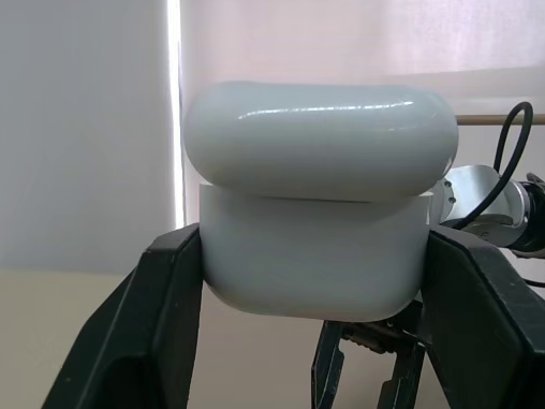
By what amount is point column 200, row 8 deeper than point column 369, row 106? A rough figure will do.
Approximately 36 inches
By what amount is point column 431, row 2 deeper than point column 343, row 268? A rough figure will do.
Approximately 32 inches
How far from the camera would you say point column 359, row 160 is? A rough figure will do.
Approximately 3 inches
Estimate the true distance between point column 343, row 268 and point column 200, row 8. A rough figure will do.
Approximately 41 inches
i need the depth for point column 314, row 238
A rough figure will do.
Approximately 3 inches
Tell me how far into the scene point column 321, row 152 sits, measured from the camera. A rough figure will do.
Approximately 3 inches
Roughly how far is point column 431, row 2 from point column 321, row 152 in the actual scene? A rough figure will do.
Approximately 39 inches
